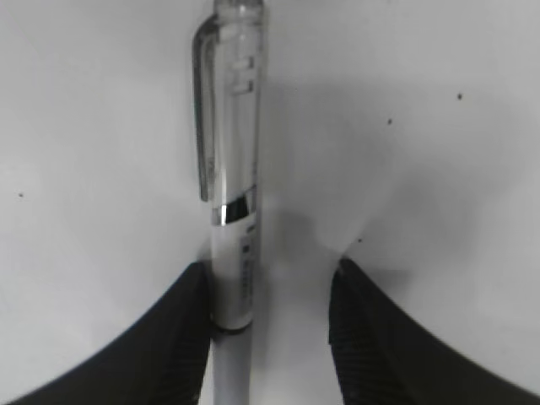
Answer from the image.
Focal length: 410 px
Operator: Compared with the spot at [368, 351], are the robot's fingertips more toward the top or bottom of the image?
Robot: top
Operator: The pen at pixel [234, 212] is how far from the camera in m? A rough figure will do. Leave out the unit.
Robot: 0.10
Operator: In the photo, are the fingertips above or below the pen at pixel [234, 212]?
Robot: below
